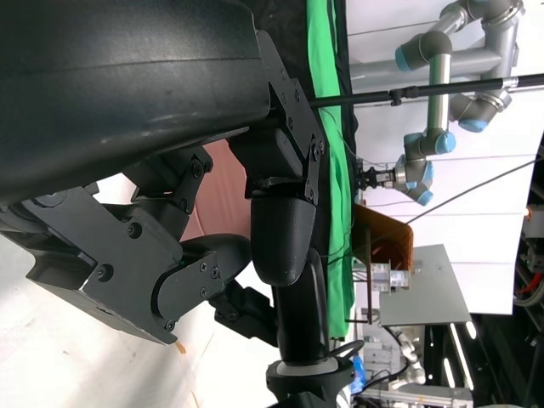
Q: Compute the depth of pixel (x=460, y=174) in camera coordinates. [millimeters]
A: Maybe 1903 millimeters.
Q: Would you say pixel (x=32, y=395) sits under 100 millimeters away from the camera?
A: no
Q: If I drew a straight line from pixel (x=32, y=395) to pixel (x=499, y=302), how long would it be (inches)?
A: My estimate is 103.4 inches.
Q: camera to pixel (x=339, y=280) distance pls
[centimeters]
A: Approximately 102.4 centimeters.
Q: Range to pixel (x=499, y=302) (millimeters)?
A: Close to 2197 millimeters.
